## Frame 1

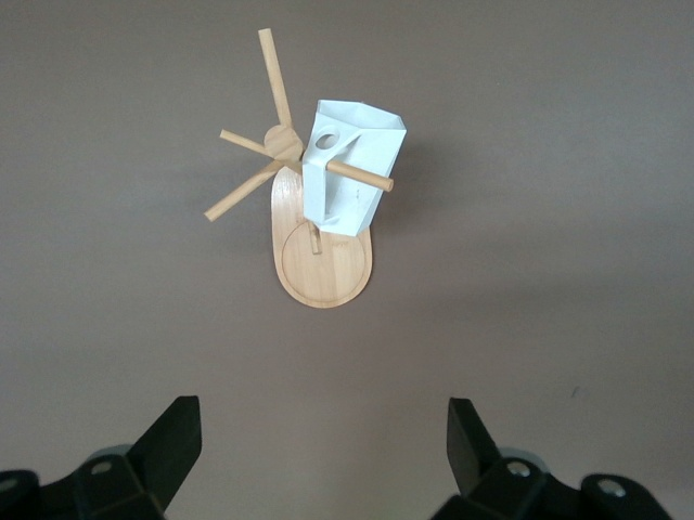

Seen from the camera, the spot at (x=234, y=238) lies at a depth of 60 cm.
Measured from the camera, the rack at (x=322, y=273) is 60 cm away.
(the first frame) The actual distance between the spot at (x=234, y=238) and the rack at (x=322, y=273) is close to 13 cm.
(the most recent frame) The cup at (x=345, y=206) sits 37 cm from the camera.
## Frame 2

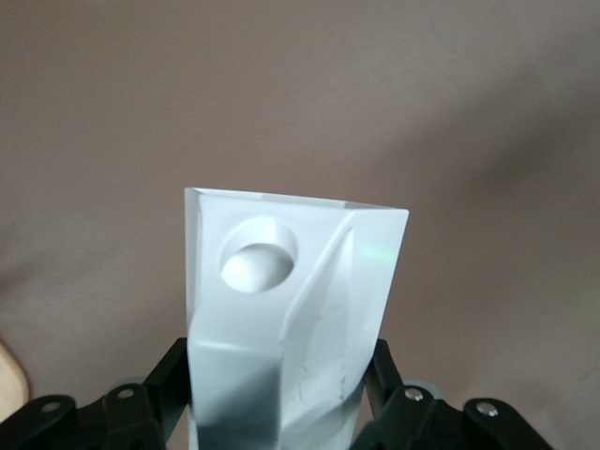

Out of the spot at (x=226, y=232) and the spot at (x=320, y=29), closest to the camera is the spot at (x=226, y=232).
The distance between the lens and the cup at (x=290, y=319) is 10 cm.
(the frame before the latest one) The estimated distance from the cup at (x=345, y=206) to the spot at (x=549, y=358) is 43 cm.
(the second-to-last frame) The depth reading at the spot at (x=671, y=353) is 62 cm.
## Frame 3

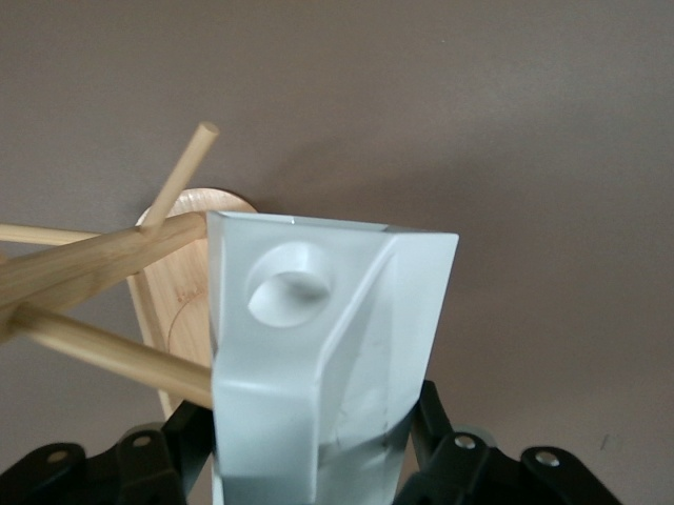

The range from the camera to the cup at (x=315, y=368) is 10 cm.
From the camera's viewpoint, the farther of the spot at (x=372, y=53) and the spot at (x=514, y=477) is the spot at (x=372, y=53).
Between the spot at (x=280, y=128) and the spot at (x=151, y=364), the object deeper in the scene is the spot at (x=280, y=128).
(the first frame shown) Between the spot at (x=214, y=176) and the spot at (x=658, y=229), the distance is 63 cm.
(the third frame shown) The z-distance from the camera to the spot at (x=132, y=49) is 34 cm.
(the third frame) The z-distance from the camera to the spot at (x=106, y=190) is 36 cm.
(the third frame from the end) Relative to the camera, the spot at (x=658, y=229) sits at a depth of 59 cm.
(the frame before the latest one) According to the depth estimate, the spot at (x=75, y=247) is 48 cm from the camera.
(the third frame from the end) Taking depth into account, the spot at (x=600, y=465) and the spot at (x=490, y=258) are 37 cm apart.
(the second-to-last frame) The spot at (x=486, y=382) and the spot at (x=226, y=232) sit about 62 cm from each other.
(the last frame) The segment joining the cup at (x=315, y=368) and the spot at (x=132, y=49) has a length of 35 cm.
